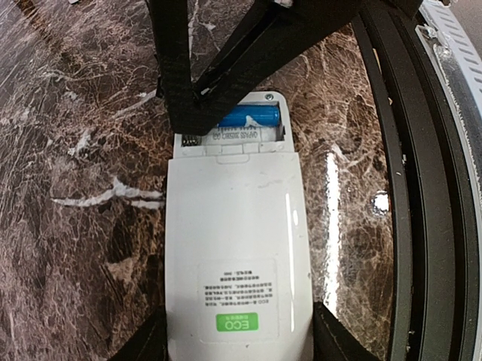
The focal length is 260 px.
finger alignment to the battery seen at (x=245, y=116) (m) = 0.002 to the right, 0.068 up
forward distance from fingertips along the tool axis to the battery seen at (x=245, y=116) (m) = 0.050
